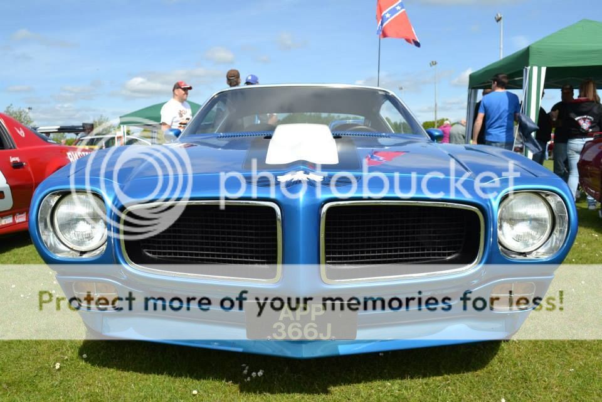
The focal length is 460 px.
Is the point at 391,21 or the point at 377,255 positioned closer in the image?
the point at 377,255

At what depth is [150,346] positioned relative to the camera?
2.16m

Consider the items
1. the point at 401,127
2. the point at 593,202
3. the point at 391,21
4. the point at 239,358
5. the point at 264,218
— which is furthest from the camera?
the point at 391,21

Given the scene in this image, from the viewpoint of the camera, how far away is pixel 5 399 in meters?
1.74

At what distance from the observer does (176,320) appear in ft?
5.58

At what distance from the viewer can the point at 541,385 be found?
1818 millimetres

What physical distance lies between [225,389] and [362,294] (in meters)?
0.69

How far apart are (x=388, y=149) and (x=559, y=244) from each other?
823 mm

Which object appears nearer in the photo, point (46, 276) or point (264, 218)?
point (264, 218)

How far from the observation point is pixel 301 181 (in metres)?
1.55

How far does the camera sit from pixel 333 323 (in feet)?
5.32

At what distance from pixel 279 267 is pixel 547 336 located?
1547mm

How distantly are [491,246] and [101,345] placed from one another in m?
1.79

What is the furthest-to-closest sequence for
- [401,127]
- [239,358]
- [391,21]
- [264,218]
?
[391,21], [401,127], [239,358], [264,218]

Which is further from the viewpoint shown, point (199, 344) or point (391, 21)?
point (391, 21)

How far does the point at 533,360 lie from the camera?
2025mm

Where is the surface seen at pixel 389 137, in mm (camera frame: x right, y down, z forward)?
(511, -363, 2646)

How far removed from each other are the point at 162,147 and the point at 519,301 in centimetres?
174

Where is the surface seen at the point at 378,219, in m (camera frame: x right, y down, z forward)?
(0.28, 0.07, 1.63)

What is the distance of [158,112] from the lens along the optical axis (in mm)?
15430

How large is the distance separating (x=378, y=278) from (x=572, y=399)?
0.89 m

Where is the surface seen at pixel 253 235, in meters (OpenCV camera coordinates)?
(-0.17, 0.12, 1.63)

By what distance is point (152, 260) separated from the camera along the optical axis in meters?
1.70
